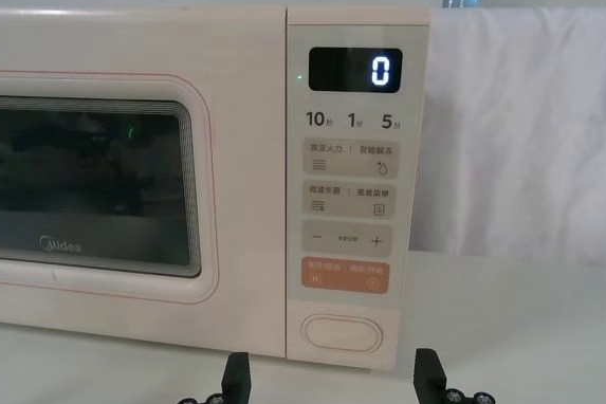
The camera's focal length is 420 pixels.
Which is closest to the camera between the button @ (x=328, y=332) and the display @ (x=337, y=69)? The display.
